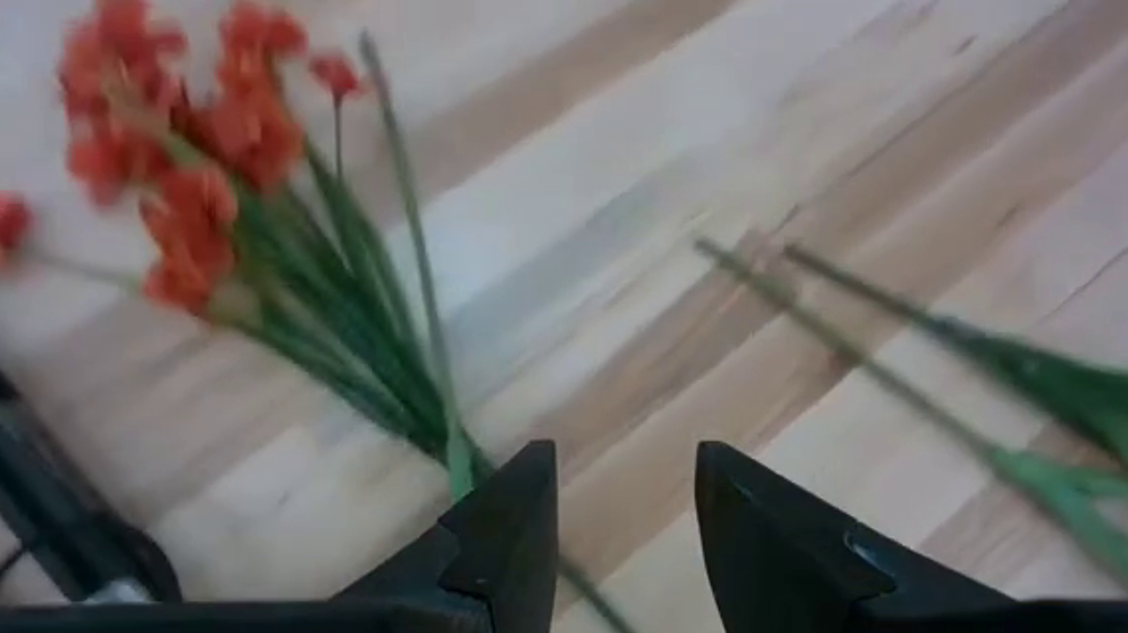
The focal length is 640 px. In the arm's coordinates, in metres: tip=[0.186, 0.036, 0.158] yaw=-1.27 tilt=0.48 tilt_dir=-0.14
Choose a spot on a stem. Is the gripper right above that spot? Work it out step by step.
Stem: at (458, 448)
Where the gripper would land: (509, 437)
Offset right in the image: about -0.022 m
Offset up in the image: about -0.005 m
Image right, in the arm's axes = (cos(yaw), sin(yaw)) = (cos(-1.27), sin(-1.27)) = (0.296, -0.955)
Image up, in the arm's axes = (-sin(yaw), cos(yaw)) = (0.955, 0.296)
Move = offset right * image right + offset up * image up = -0.022 * (0.296, -0.955) + (-0.005) * (0.955, 0.296) = (-0.011, 0.020) m
New position = tip + move = (0.186, 0.036) + (-0.011, 0.020) = (0.175, 0.056) m
Distance to move = sqrt((-0.011)^2 + 0.020^2) = 0.023 m
Lined up (within 0.02 m)? 0.023 >= 0.02, so no
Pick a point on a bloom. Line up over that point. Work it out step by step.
Bloom: at (0, 210)
Where the gripper would land: (509, 437)
Offset right in the image: about -0.192 m
Offset up in the image: about 0.087 m
Image right, in the arm's axes = (cos(yaw), sin(yaw)) = (cos(-1.27), sin(-1.27)) = (0.296, -0.955)
Image up, in the arm's axes = (-sin(yaw), cos(yaw)) = (0.955, 0.296)
Move = offset right * image right + offset up * image up = -0.192 * (0.296, -0.955) + 0.087 * (0.955, 0.296) = (0.026, 0.209) m
New position = tip + move = (0.186, 0.036) + (0.026, 0.209) = (0.212, 0.245) m
Distance to move = sqrt(0.026^2 + 0.209^2) = 0.211 m
Lined up before the move (within 0.02 m)? 0.211 >= 0.02, so no
